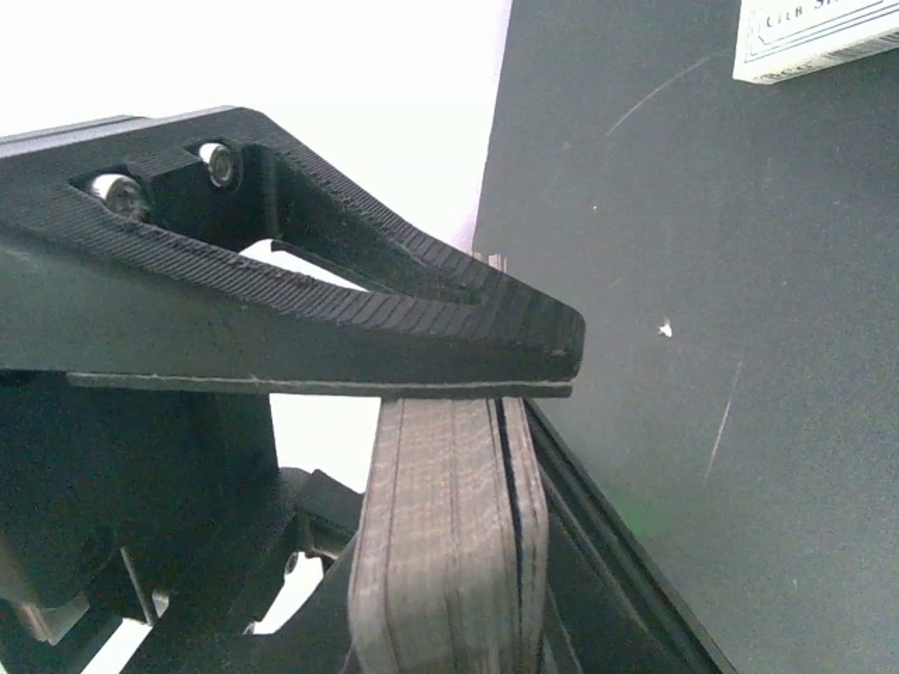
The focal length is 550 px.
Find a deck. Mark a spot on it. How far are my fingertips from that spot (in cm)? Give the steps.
Where the fingertips would meet: at (459, 530), depth ~ 9.6 cm
Deck: at (443, 548), depth ~ 5.4 cm
Forward = object depth - fingertip depth = 5.4 - 9.6 = -4.2 cm
Right of the fingertips ~ -0.3 cm
Down from the fingertips ~ -1.3 cm
Distance = sqrt(forward**2 + right**2 + down**2) = sqrt((-4.2)**2 + (-0.3)**2 + (-1.3)**2) = 4.4 cm
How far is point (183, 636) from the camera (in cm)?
10.6
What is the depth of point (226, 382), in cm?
7.0
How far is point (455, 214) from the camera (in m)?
0.542
